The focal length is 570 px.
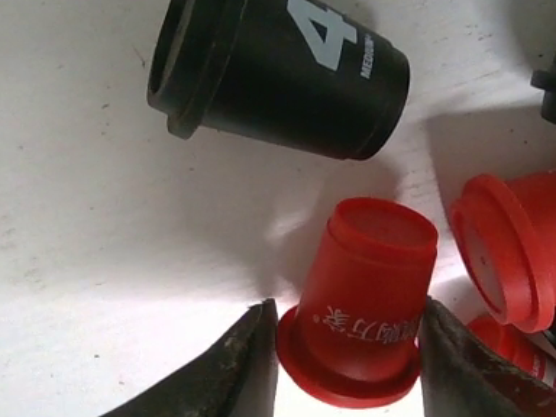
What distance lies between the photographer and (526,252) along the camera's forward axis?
0.356ft

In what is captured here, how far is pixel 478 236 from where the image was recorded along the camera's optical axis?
0.381 feet

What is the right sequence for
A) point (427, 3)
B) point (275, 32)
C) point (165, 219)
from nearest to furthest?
point (275, 32) → point (427, 3) → point (165, 219)

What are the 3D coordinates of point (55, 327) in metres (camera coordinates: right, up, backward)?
(-0.063, -0.034, -0.164)

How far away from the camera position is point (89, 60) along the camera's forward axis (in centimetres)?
12.5

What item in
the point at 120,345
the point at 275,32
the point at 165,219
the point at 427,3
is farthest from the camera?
the point at 120,345

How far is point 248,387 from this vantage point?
101 millimetres

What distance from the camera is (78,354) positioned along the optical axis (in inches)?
6.65

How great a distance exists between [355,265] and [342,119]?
3.5 centimetres

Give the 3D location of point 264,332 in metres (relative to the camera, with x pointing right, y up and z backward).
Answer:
(-0.003, -0.029, -0.131)

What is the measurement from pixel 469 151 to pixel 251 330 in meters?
0.065

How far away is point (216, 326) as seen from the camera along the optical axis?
162 millimetres

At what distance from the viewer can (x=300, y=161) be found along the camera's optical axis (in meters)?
0.134

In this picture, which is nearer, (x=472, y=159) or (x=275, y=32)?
(x=275, y=32)

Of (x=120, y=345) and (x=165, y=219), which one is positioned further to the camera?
(x=120, y=345)

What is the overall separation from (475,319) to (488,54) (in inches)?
2.93

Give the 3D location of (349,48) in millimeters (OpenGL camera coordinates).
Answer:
(13, 28, -99)

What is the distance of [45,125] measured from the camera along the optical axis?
0.133 meters

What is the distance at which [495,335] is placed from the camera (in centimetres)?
14.4

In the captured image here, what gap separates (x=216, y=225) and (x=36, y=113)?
0.048 metres

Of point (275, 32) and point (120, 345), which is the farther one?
point (120, 345)

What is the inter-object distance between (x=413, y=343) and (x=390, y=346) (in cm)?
1.0

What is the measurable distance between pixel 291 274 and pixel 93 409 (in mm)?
83
